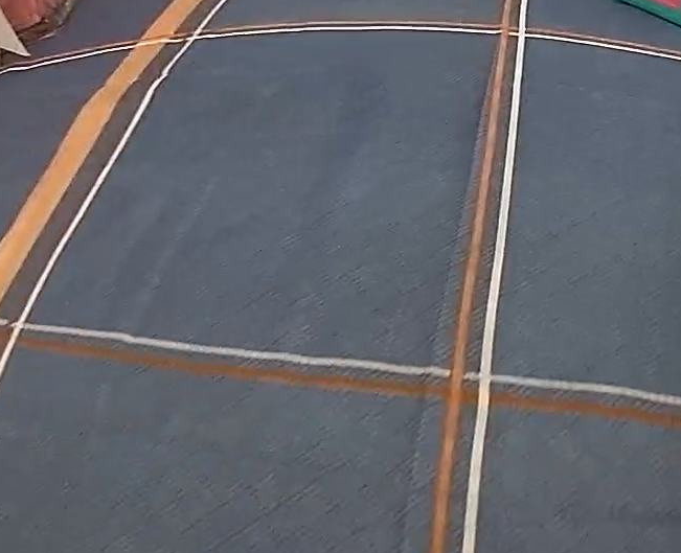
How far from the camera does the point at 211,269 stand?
26.1 centimetres

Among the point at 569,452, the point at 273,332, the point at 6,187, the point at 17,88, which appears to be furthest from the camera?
the point at 17,88

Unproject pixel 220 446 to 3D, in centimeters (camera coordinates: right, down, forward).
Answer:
(-4.1, 5.6, 21.0)

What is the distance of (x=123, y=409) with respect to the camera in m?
0.226

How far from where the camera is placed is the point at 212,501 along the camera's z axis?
19.8cm

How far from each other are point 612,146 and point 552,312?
102mm

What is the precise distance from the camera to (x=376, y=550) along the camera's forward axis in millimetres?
180

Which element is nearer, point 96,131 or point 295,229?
point 295,229

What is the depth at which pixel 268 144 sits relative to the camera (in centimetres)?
30.6

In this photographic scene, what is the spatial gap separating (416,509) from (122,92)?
301 millimetres

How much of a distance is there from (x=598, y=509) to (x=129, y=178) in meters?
0.259

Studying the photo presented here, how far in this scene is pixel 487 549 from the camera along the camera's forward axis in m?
0.175

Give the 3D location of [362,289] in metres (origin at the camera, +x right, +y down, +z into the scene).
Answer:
(0.008, 0.005, 0.243)

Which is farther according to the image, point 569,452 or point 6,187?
point 6,187

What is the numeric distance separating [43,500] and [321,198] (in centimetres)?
16.5

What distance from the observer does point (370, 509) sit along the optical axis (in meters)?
0.189

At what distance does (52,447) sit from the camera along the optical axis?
0.724ft

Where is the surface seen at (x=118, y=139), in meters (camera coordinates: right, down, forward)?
(-0.120, -0.079, 0.334)

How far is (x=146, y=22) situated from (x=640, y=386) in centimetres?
39.8

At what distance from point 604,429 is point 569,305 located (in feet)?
0.166

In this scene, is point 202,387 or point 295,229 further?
point 295,229

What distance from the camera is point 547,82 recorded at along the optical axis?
310 mm

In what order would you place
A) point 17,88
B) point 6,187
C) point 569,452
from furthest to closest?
point 17,88, point 6,187, point 569,452
